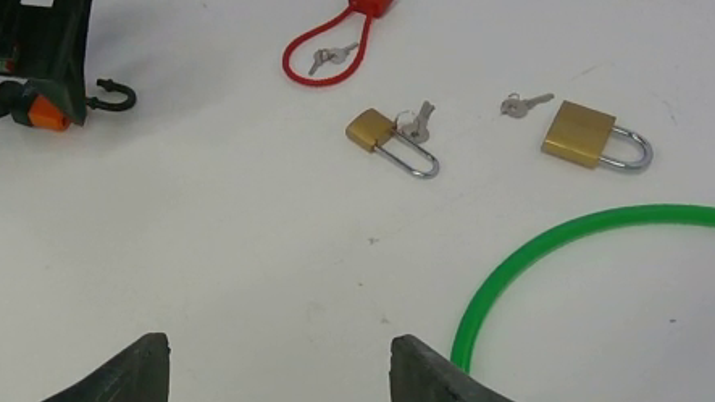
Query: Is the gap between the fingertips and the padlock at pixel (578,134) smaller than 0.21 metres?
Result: No
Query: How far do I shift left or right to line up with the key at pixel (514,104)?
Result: Right: 0.178 metres
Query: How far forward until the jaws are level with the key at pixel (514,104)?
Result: ~0.330 metres
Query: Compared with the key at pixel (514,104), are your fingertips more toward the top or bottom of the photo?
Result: Bottom
